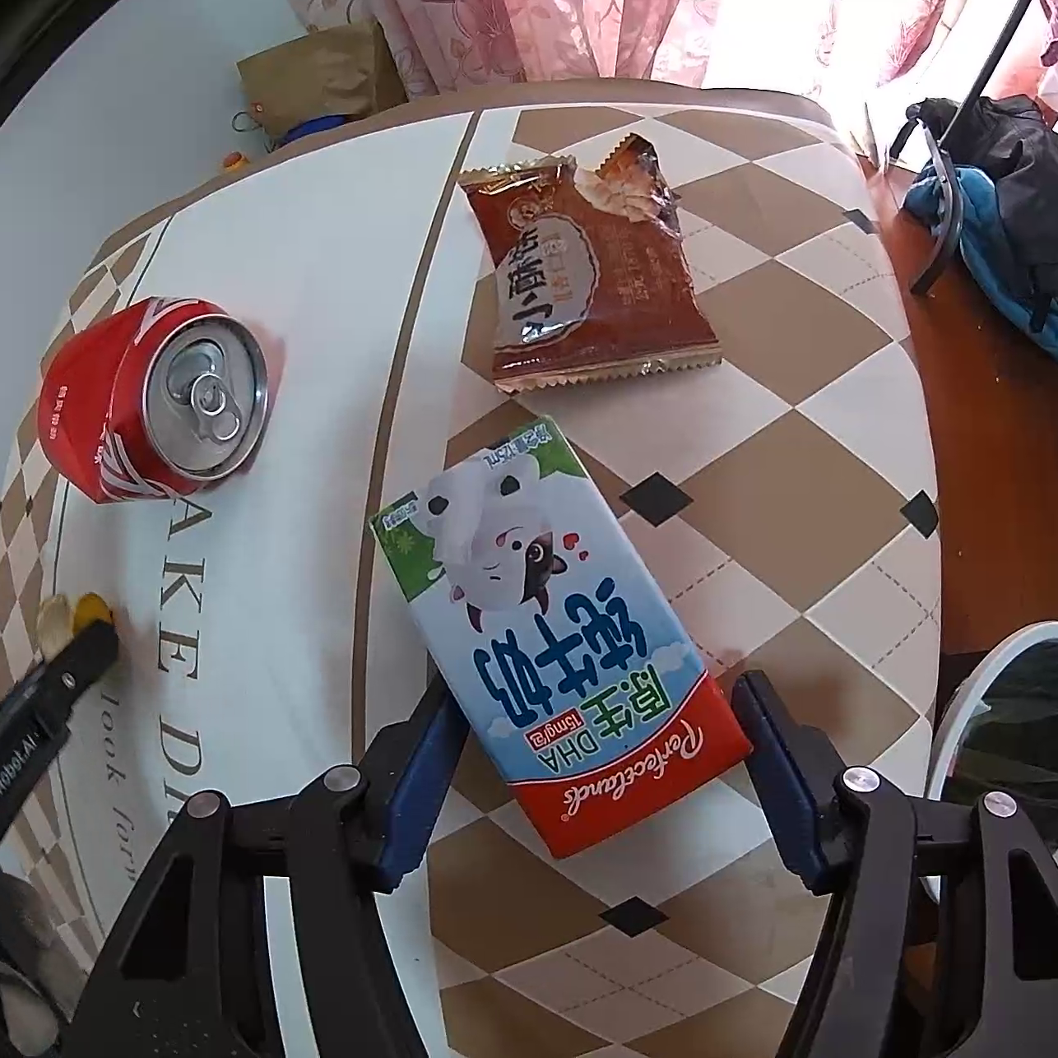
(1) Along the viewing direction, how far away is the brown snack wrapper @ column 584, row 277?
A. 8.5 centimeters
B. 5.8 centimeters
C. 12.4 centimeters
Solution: C
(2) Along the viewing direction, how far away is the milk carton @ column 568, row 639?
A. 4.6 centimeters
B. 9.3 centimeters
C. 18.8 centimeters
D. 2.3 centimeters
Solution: B
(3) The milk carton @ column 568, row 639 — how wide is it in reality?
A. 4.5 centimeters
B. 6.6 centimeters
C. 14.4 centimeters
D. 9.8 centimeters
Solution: A
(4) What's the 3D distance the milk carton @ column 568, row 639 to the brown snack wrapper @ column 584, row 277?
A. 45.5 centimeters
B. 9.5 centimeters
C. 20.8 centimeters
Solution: B
